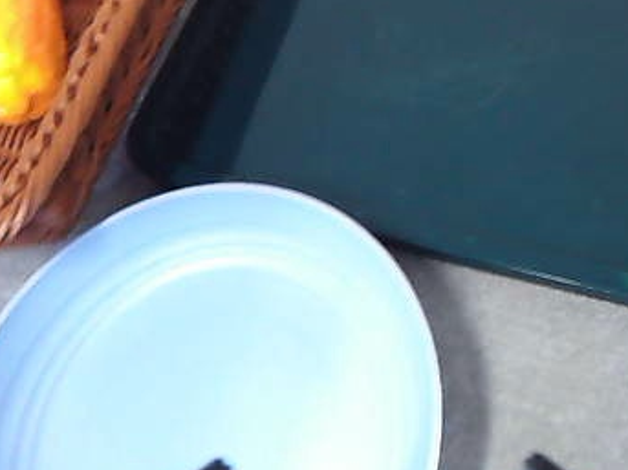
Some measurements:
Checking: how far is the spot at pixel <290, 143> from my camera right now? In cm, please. That's 36.8 centimeters.
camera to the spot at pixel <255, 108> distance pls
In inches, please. Roughly 15.1 inches from the viewpoint.
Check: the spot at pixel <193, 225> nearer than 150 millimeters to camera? no
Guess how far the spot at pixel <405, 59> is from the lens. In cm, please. 36.5 centimeters from the camera.
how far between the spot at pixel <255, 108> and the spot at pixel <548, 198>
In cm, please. 14.3 centimeters
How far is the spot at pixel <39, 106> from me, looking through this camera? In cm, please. The spot at pixel <39, 106> sits about 39.3 centimeters away.
